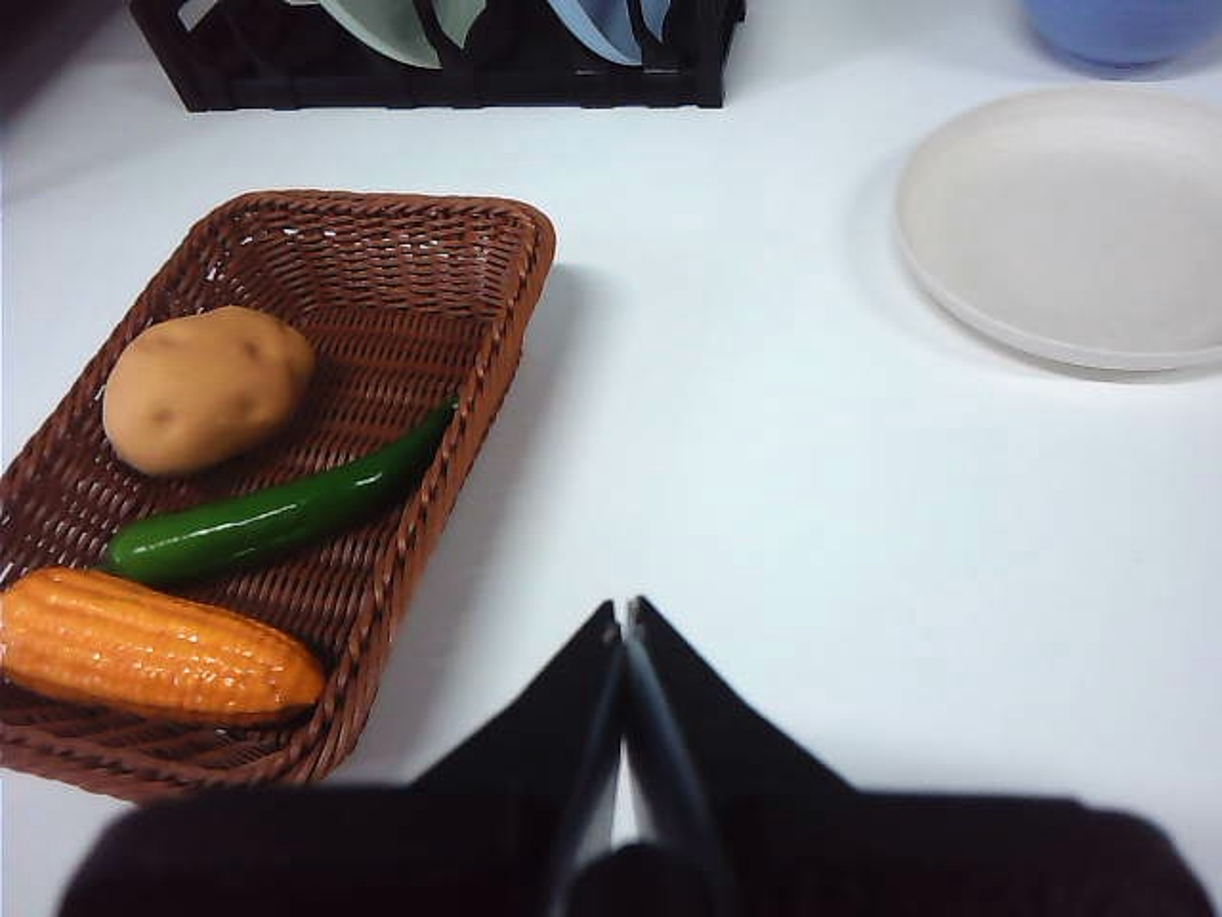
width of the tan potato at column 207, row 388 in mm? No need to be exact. roughly 61 millimeters
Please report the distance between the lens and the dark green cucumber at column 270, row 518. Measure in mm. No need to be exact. 342 millimeters, roughly.
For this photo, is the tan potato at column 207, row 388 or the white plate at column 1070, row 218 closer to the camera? Should be the tan potato.
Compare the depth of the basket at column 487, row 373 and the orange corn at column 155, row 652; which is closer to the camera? That would be the orange corn.
